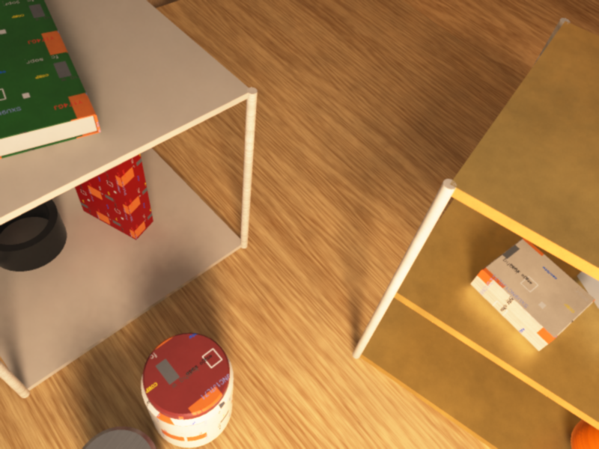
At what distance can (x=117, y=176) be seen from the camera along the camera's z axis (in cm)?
60.0

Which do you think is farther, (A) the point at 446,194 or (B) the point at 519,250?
(B) the point at 519,250

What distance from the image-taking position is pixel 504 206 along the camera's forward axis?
0.376 m

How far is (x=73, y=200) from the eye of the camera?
732 millimetres

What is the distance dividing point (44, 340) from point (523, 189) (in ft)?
1.782

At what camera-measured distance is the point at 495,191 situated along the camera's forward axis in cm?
38.3

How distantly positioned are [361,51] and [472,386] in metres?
0.664

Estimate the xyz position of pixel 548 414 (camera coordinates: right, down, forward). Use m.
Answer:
(0.300, 0.230, 0.629)

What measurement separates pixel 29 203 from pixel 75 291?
0.281 m

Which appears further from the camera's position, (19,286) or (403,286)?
(19,286)

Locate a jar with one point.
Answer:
[188, 389]

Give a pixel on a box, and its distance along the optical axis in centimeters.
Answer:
[531, 292], 49.6 centimeters

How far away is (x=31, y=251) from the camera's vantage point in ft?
2.084

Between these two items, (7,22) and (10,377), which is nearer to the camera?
(7,22)

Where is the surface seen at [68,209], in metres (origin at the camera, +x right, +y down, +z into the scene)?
(-0.320, -0.021, 0.723)

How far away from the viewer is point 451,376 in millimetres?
643

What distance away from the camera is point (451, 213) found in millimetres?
580

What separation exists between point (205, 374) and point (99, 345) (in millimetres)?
192

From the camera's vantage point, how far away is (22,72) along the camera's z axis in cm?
45.4
